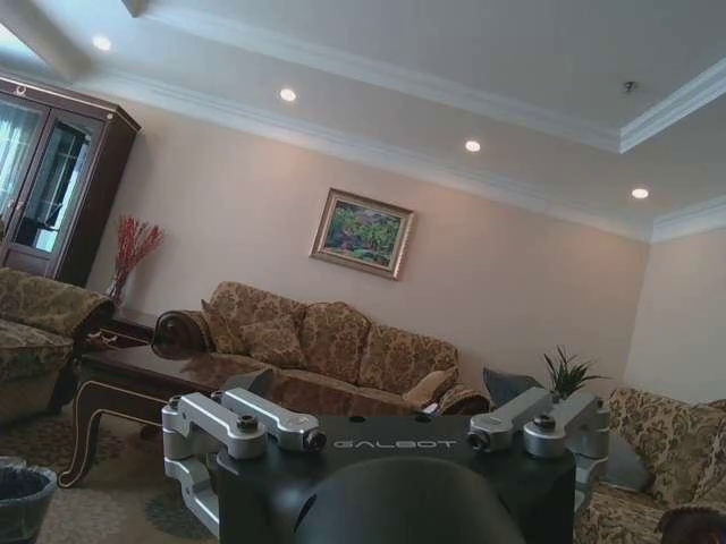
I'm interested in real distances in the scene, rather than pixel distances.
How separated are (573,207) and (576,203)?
0.167ft

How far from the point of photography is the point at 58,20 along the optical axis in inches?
133.61

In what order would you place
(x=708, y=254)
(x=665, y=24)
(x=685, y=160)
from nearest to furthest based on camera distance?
1. (x=665, y=24)
2. (x=685, y=160)
3. (x=708, y=254)

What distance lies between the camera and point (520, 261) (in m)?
4.017

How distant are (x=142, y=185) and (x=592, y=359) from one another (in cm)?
430.9

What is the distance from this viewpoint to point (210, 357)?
8.149ft

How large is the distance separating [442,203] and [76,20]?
127.67 inches

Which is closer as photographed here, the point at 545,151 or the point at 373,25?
the point at 373,25

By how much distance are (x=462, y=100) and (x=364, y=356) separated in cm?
203.8

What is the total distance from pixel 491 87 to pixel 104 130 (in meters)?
2.982

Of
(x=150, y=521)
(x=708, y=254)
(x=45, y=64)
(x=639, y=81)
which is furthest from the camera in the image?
(x=45, y=64)

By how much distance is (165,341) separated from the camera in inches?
115.22

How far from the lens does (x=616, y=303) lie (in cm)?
401.8

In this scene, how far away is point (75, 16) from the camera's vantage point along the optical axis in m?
3.276

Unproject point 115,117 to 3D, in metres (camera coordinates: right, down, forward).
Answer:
(-1.975, -1.285, 3.583)

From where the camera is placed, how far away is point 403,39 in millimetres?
2724

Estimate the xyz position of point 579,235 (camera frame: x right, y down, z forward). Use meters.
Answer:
(2.031, -0.368, 4.070)

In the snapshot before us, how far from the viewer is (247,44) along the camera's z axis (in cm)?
302.7

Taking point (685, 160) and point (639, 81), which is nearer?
point (639, 81)

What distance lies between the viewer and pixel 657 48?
226.4 centimetres

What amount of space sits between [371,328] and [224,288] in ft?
4.071

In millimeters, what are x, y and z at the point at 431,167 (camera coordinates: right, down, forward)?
(671, -989, 4066)

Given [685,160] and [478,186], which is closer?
[685,160]
